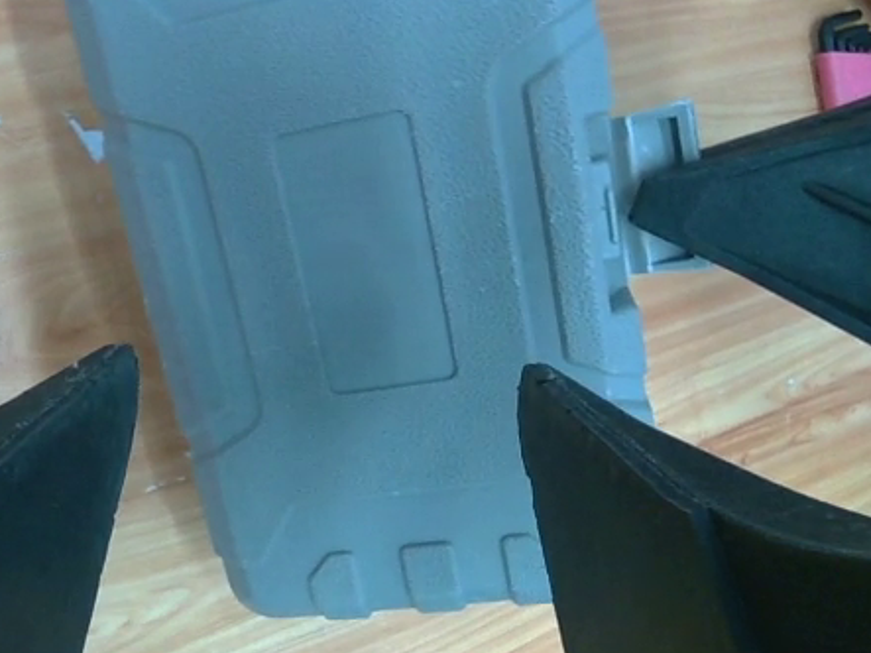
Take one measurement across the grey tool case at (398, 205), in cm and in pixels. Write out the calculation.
Physical span ≈ 10.9 cm
Endpoints: (133, 242), (614, 175)
Apparent span = √((614 - 133)² + (242 - 175)²) = 486 px
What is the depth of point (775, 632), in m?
0.063
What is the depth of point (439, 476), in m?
0.179
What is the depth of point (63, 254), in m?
0.228
